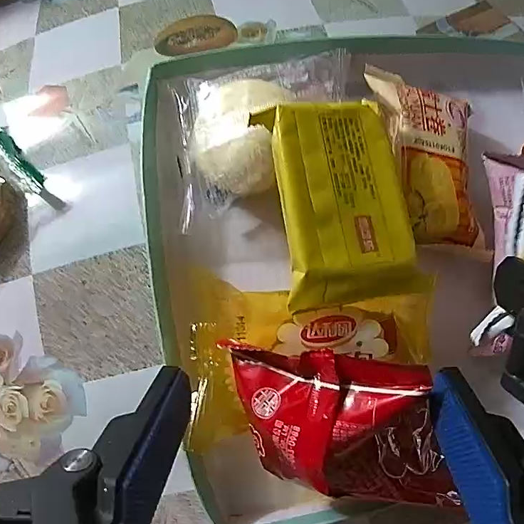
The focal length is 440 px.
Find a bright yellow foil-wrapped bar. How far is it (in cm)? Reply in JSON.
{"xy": [344, 193], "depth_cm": 16.1}
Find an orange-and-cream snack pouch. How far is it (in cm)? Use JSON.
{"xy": [433, 171], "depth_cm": 18.4}
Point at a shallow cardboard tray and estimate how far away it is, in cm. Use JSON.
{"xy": [155, 230], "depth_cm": 18.2}
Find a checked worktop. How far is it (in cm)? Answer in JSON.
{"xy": [81, 271], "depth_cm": 19.8}
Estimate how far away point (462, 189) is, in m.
0.187
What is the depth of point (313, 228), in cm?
15.4
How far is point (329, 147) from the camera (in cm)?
16.2
